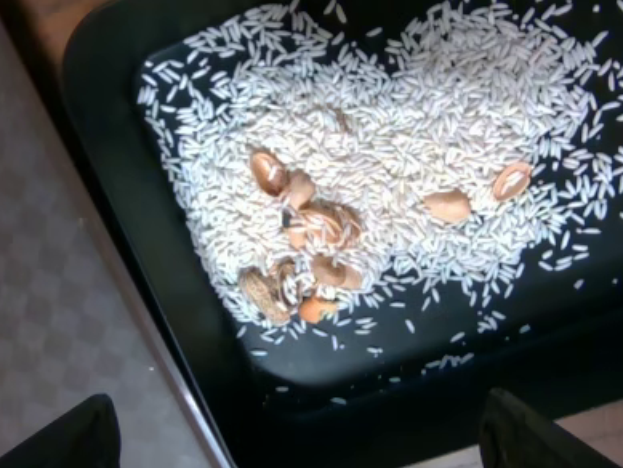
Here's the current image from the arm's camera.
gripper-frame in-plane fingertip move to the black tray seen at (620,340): 13.3 cm to the right, 5.0 cm down.
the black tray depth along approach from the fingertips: 10.3 cm.
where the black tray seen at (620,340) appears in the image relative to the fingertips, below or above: Above.
